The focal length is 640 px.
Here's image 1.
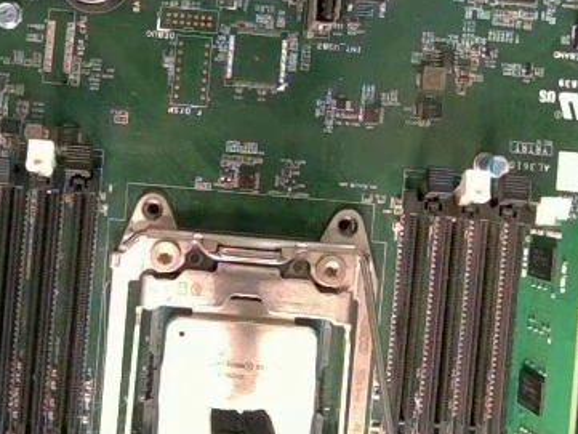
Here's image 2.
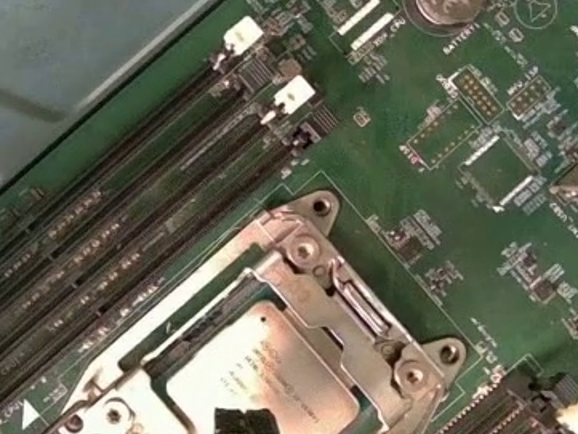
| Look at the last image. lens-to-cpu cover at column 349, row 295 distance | 18.0cm. |
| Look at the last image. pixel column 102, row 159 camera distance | 17.3cm. |
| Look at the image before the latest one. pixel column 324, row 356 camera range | 18.5cm. |
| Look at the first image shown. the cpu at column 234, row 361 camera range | 17.6cm. |
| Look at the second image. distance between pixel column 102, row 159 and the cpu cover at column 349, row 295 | 7.9cm. |
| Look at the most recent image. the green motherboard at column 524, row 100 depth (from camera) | 19.0cm. |
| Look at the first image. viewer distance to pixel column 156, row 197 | 17.7cm. |
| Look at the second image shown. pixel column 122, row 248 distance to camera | 17.3cm. |
